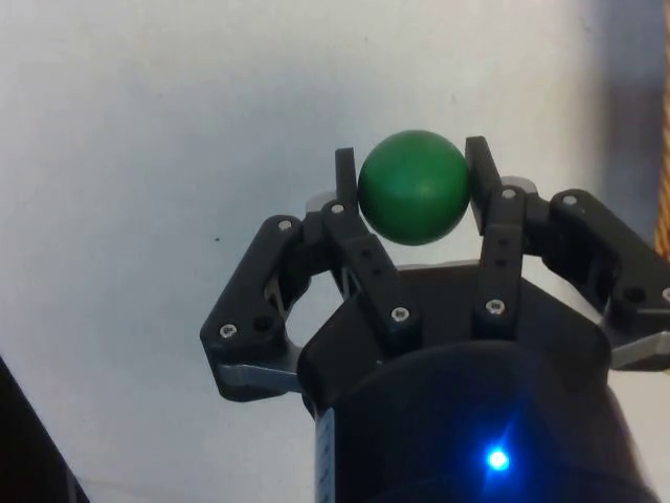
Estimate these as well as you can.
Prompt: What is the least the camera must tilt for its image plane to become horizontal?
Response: 38 deg

